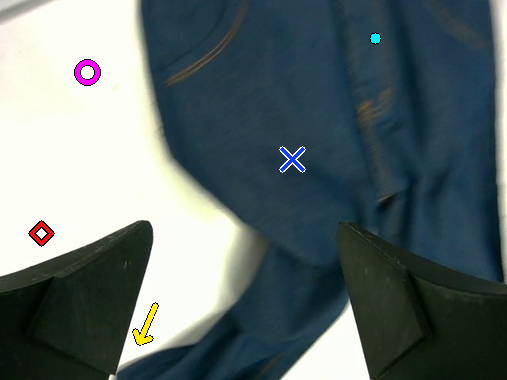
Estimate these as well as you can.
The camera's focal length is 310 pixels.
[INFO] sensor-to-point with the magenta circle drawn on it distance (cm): 26
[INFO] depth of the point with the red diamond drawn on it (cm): 26
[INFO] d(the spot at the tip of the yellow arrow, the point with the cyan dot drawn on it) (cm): 38
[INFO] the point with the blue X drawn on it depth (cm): 30
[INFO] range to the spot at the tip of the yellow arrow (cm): 29
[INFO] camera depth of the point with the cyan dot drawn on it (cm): 32
